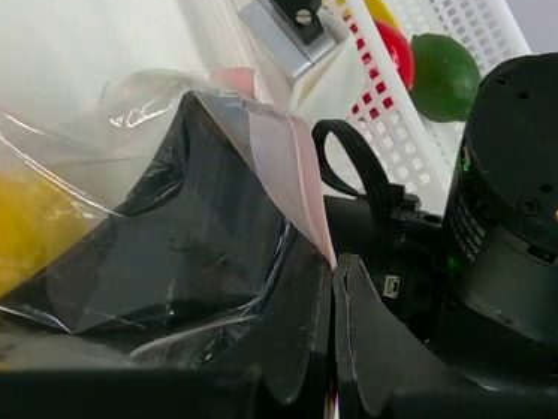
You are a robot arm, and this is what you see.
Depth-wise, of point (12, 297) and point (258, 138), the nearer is point (258, 138).
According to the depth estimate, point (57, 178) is 30 centimetres from the camera.
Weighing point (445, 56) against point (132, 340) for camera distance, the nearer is point (132, 340).
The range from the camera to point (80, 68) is 33 centimetres.
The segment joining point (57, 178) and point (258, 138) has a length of 16 centimetres.
